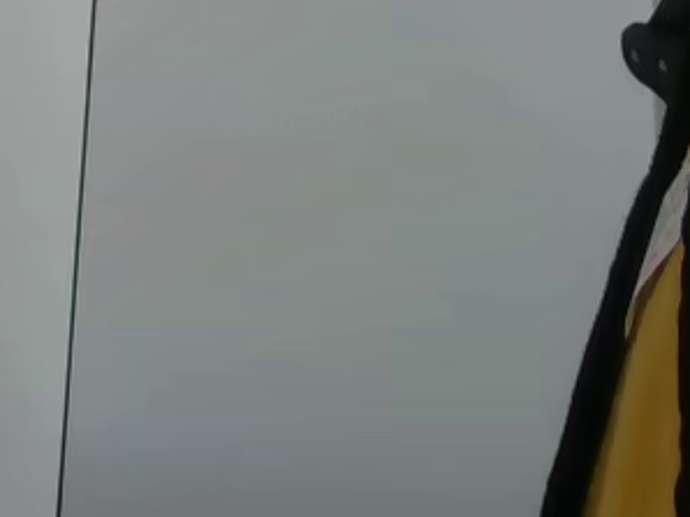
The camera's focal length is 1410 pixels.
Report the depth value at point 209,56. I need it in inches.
About 40.4 inches.
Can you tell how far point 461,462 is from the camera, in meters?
About 0.905 meters.
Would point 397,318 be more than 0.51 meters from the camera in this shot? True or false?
True.
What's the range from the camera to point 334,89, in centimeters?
About 99.5 centimeters.
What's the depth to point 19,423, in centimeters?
About 90.7 centimeters.
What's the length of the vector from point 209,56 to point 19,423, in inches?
About 11.9 inches.
